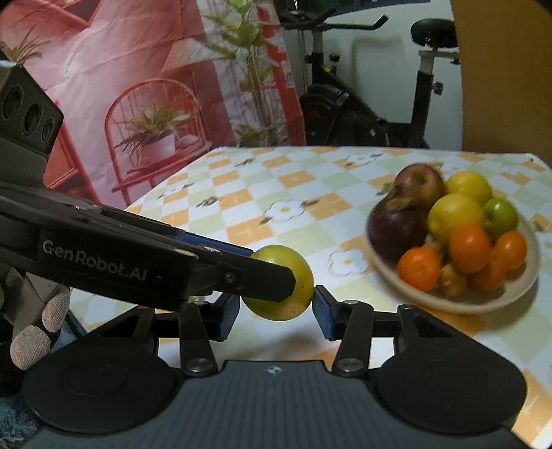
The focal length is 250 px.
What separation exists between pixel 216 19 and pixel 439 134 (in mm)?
1167

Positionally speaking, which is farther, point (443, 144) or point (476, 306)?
point (443, 144)

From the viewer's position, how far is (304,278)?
0.131m

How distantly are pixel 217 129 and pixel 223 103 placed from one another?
119mm

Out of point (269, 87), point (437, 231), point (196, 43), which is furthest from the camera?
point (269, 87)

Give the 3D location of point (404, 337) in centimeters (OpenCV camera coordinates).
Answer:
(3.9, 3.3, 6.6)

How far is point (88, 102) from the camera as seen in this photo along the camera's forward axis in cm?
68.7

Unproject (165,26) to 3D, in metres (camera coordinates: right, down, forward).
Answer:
(-0.432, -0.802, 0.726)

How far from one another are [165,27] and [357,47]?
39.73 inches

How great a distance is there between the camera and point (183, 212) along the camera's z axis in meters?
0.434

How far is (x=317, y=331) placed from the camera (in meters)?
0.194

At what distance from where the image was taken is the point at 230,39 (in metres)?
0.898

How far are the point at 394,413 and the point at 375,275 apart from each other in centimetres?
20.4

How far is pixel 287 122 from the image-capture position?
121.6 cm

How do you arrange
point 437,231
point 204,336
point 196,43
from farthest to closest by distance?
point 196,43 → point 437,231 → point 204,336

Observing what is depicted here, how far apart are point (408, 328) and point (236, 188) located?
42.3 cm

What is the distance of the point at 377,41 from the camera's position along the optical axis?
39.76 inches

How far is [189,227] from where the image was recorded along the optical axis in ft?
1.265

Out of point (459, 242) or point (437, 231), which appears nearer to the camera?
point (459, 242)

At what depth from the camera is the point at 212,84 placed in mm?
953

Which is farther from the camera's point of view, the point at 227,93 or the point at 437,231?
the point at 227,93

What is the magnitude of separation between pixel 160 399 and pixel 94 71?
1.080 m

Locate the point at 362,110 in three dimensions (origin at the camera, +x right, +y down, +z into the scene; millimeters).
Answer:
(406, -537, 1045)
